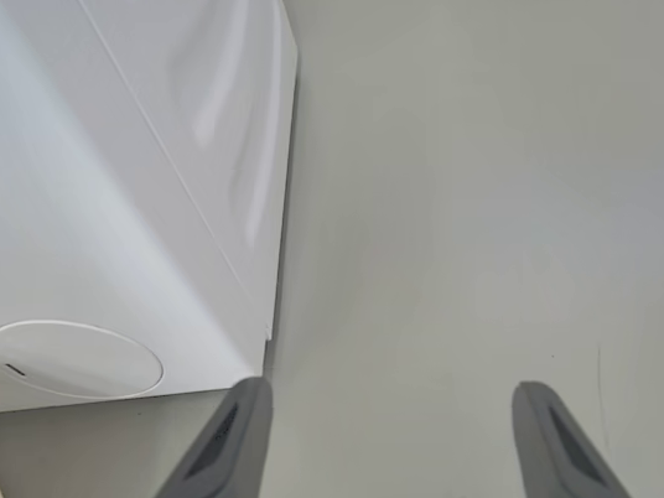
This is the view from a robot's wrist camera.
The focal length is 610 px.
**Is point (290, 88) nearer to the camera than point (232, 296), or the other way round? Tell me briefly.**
Comparing point (232, 296) and point (290, 88), the smaller distance from the camera belongs to point (232, 296).

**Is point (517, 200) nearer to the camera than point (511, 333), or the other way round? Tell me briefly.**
Comparing point (511, 333) and point (517, 200), the smaller distance from the camera belongs to point (511, 333).

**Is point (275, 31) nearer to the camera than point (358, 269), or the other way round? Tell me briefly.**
Comparing point (358, 269) and point (275, 31), the smaller distance from the camera belongs to point (358, 269).

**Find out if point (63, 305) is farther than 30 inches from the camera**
nope

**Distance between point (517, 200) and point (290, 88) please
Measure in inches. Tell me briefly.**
The distance of point (517, 200) from point (290, 88) is about 10.2 inches.

